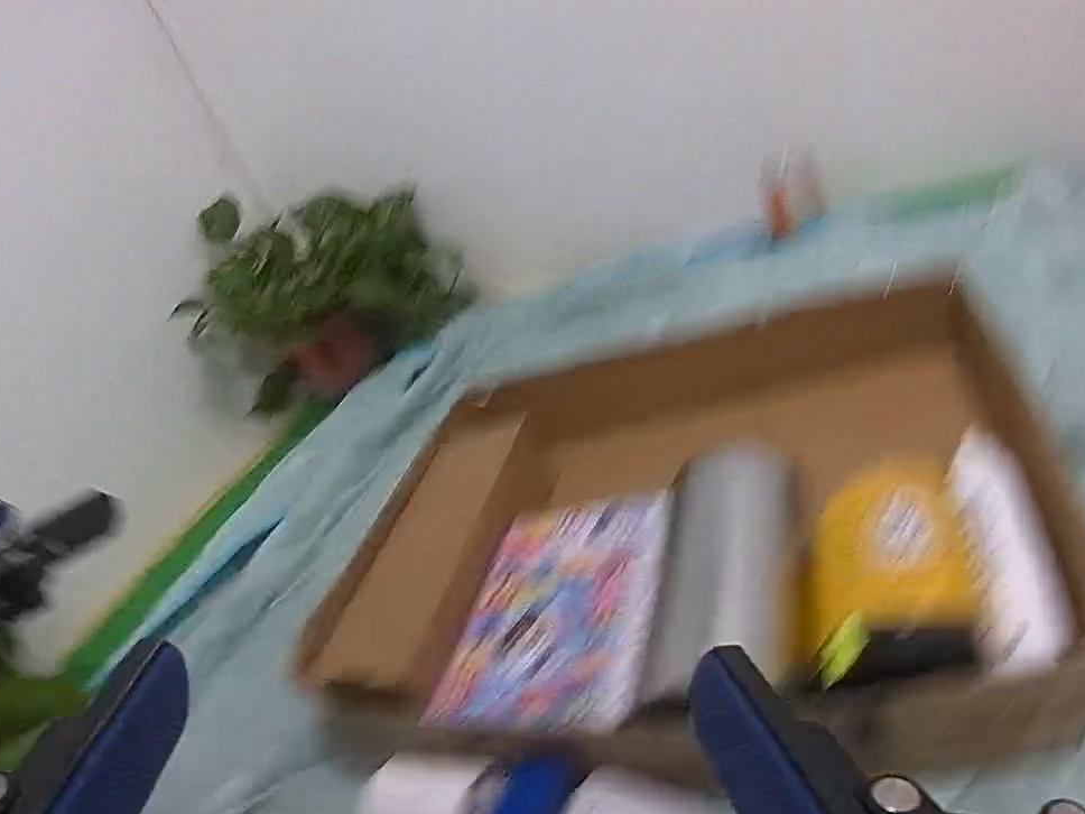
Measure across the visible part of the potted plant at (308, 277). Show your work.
Actual span: about 37.5 cm
Opposite edges: (226, 335), (415, 204)
Span in the image = sqrt((415 - 226)^2 + (335 - 204)^2) = 230 px
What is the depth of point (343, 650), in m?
0.406
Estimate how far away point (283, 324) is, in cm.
104.3
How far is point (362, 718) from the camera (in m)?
0.353
